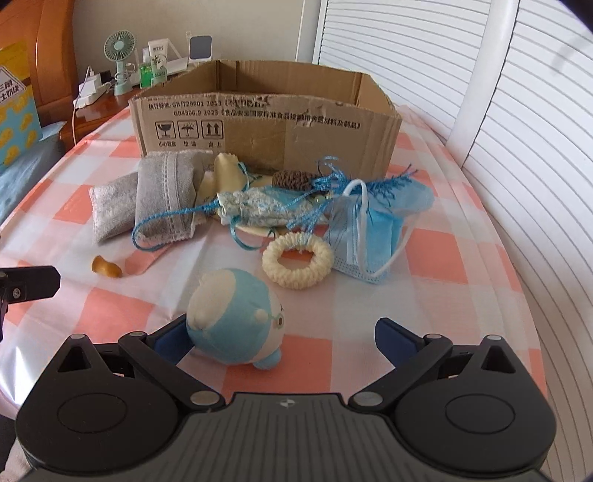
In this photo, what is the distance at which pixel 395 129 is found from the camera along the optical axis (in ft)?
0.682

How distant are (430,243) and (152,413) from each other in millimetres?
230

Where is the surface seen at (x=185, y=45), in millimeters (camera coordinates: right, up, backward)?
(-366, 734, -720)

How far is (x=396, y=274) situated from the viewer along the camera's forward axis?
0.190 meters

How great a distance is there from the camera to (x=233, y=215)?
0.590 ft

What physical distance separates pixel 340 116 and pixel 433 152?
0.722 feet

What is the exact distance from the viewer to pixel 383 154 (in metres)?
0.228

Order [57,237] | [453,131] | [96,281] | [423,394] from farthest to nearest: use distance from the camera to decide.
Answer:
[453,131] → [57,237] → [96,281] → [423,394]

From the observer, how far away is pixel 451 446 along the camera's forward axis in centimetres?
3.6

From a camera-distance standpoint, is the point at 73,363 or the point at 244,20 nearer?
the point at 73,363

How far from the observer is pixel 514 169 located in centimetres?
27.8

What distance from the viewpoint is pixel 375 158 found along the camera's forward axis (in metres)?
0.232

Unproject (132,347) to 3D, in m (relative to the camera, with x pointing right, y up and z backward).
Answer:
(-0.050, -0.030, -0.074)

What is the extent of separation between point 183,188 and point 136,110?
4.37 inches

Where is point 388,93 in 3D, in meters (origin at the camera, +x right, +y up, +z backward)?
(0.242, 0.386, -0.558)

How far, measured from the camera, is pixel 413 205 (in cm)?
13.9

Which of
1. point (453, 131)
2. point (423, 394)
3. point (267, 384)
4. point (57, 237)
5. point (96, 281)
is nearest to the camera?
point (423, 394)

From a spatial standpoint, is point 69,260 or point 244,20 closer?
point 69,260

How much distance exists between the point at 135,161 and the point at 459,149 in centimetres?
47.1

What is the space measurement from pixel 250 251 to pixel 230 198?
40 mm

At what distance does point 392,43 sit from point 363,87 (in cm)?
28.8

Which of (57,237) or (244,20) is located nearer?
(57,237)

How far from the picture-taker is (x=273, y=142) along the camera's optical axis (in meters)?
0.232
